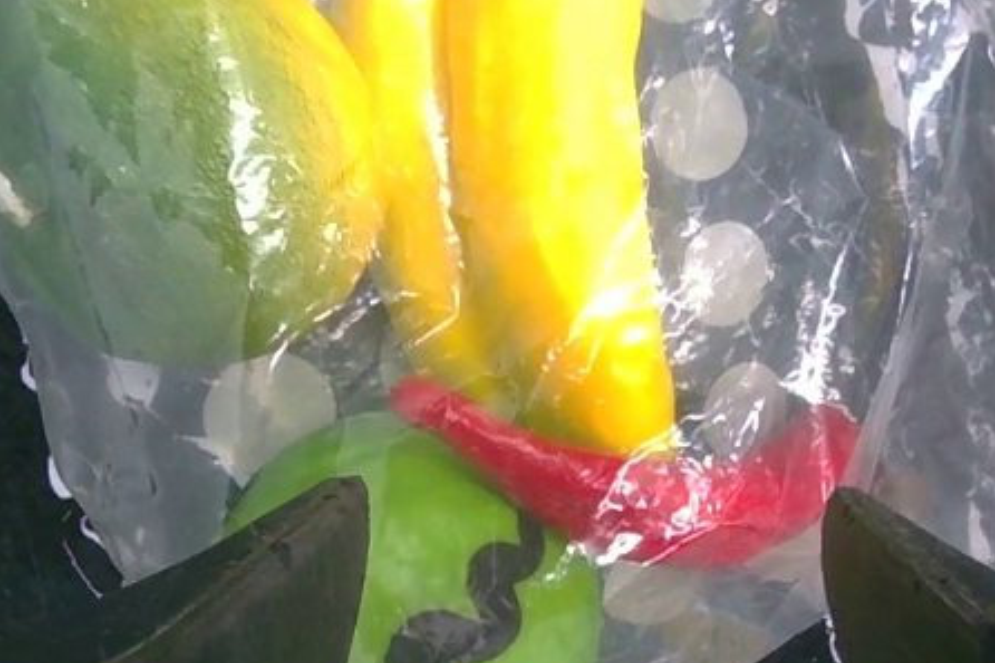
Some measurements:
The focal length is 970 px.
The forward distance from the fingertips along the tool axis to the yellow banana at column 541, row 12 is 3 inches.
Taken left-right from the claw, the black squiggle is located 1 inch left.
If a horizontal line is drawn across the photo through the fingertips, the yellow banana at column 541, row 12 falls above it.
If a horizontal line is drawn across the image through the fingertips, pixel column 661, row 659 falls below it.
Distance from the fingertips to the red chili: 2 inches.
